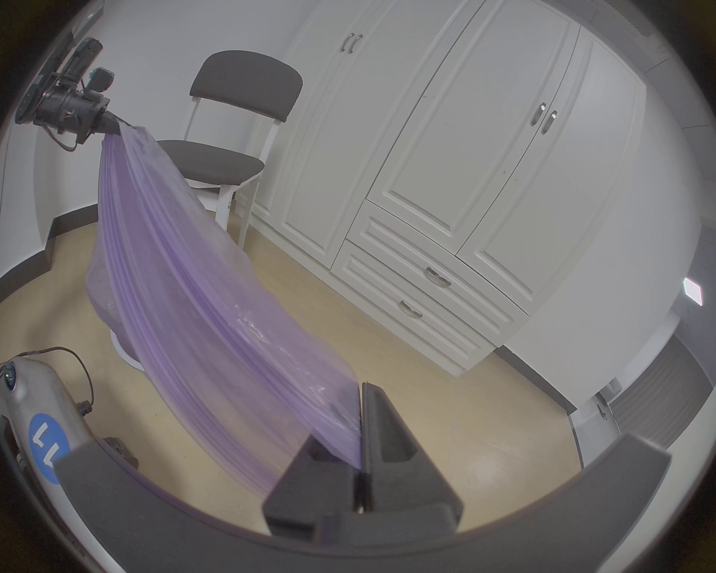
Between the spot at pixel (478, 246) and the spot at pixel (373, 218), the greater distance from the camera belongs to the spot at pixel (373, 218).
Measured in 3D, the distance from the spot at pixel (373, 218) to the spot at pixel (331, 152) is 33.4 cm.
In this image, the depth of the spot at pixel (331, 152) is roughly 69.2 cm.
